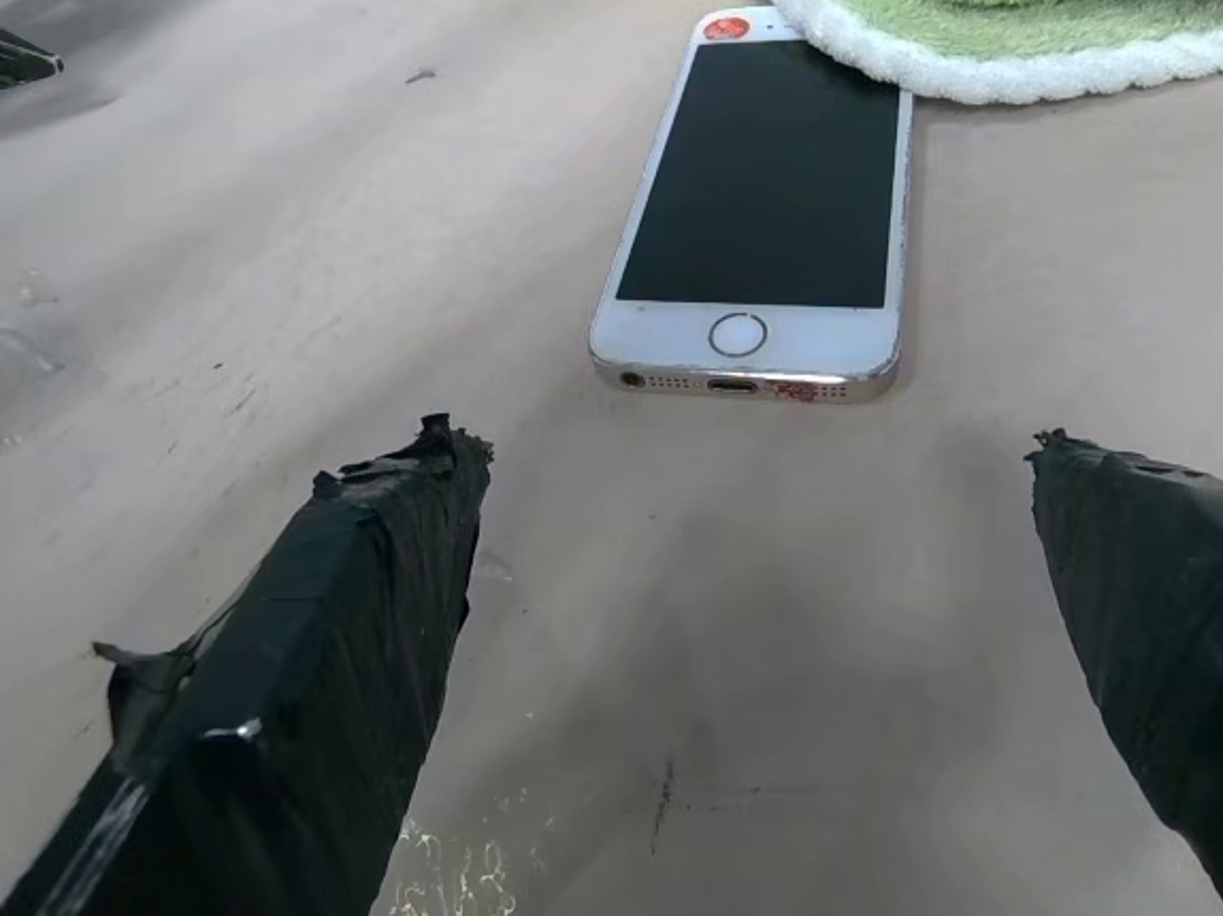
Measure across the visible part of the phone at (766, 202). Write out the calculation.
Actual size ≈ 5.4 cm
Endpoints: (637, 195), (905, 210)
Size in pixels = √((905 − 637)² + (210 − 195)²) = 268 px
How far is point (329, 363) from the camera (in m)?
0.170
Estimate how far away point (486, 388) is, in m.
0.158
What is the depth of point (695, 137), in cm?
18.4
